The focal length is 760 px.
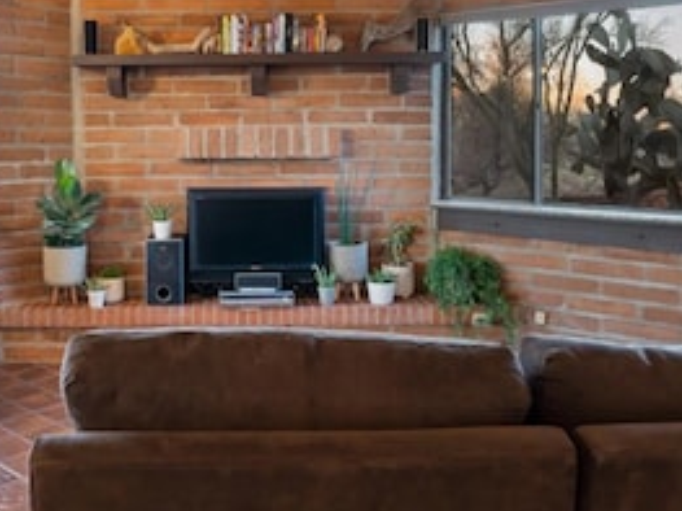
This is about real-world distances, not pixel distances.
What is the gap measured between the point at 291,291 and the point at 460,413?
292 centimetres

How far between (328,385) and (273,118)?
3103mm

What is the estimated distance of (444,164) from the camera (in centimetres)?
454

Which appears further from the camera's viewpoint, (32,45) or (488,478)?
(32,45)

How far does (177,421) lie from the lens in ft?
4.72

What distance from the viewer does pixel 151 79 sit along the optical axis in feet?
14.1

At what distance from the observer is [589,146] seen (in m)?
4.09

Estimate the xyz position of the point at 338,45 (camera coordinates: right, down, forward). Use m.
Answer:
(-0.03, -1.21, 4.24)

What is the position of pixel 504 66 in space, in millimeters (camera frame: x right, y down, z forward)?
(895, -1077, 4274)

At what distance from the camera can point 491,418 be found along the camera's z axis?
1529mm

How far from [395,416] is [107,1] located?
358 centimetres

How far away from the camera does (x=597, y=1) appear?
3847mm

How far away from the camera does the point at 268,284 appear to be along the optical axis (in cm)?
433

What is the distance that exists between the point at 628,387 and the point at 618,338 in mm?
2572

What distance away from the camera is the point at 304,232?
4.42 metres

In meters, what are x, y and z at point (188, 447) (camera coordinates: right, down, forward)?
(-0.28, 0.34, 1.39)

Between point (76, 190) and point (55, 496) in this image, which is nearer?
point (55, 496)

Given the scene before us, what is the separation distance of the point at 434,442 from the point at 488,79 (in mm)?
3248

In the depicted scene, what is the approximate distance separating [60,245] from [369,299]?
5.78 ft

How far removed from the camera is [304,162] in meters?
4.45

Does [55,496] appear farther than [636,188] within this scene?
No
